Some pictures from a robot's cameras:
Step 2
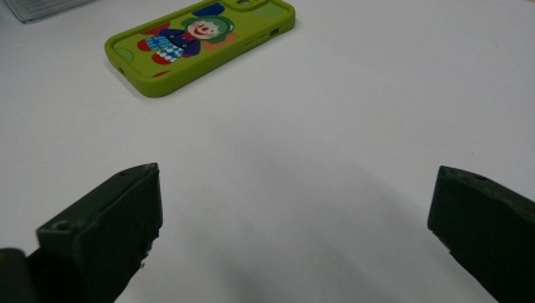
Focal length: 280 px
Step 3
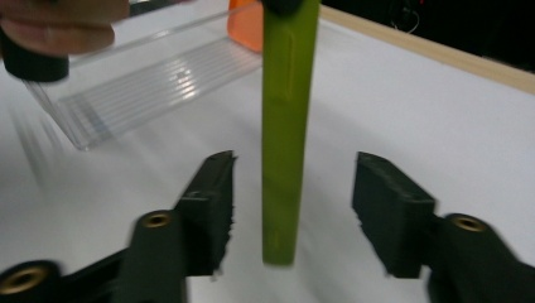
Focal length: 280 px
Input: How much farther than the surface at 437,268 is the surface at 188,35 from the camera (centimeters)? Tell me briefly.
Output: 32.0 cm farther.
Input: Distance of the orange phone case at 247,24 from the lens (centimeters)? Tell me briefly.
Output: About 34.0 cm from the camera.
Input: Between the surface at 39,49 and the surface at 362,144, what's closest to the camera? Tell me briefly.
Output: Should be the surface at 39,49.
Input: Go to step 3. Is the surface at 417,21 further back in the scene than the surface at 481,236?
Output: yes
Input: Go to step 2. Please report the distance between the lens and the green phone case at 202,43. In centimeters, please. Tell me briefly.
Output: It's roughly 21.2 cm from the lens.
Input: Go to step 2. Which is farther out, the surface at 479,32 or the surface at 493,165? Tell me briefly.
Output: The surface at 479,32 sits farther back.
